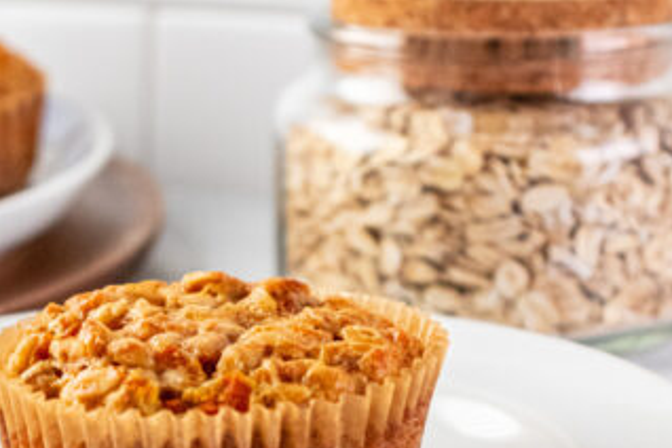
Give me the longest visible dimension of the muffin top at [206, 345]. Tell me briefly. End to end, the muffin top at [206, 345] spans about 2.5 inches.
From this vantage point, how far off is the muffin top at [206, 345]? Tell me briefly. The distance from the camera to the muffin top at [206, 345] is 15.3 inches.
